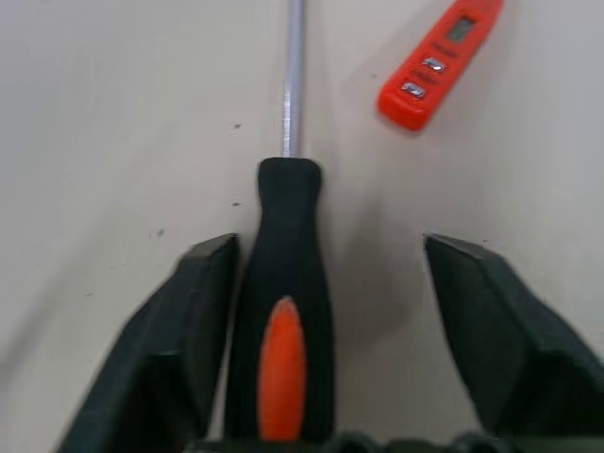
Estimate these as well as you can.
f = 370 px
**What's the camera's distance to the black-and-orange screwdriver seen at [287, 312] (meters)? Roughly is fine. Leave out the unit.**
0.08

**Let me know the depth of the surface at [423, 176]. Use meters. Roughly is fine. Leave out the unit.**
0.11

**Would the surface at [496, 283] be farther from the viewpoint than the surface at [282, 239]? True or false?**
False.

